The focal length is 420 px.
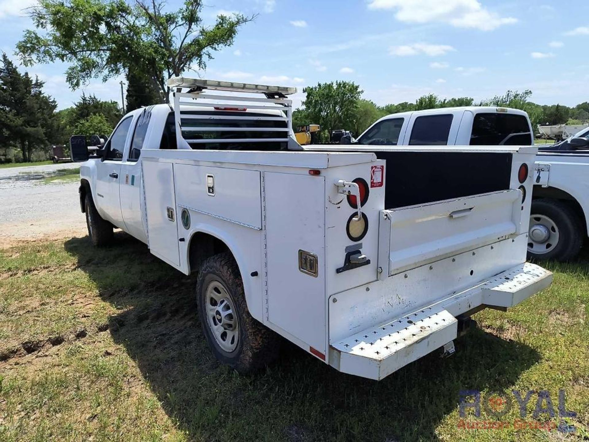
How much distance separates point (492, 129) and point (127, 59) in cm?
2053

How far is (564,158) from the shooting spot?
5195 millimetres

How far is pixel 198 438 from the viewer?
251 cm

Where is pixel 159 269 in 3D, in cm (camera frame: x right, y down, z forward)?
(-178, 64, 558)

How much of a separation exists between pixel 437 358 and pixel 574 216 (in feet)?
10.9

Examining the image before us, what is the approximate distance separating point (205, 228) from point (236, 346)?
88 centimetres

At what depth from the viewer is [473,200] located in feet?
9.30

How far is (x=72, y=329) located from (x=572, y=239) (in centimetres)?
573

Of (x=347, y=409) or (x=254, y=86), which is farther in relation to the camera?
(x=254, y=86)

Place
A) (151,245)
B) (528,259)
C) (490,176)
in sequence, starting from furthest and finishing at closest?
(528,259) > (151,245) > (490,176)

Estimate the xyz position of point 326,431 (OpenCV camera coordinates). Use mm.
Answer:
(194, 1259, 2535)

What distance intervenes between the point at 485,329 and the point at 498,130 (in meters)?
4.10

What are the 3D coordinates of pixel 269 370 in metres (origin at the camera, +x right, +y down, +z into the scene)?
(-0.18, 1.07, 3.03)

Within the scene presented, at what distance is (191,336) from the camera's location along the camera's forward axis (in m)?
3.79

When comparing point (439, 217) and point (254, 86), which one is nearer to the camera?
point (439, 217)

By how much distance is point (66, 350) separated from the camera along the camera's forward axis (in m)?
3.60

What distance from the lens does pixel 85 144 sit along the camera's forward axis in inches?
211

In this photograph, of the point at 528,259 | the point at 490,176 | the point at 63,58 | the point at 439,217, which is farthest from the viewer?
the point at 63,58

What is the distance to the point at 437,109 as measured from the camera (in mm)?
7074

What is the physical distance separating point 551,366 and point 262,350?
2191mm

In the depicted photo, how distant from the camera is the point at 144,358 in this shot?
3.44 meters

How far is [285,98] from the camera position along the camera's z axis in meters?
4.99
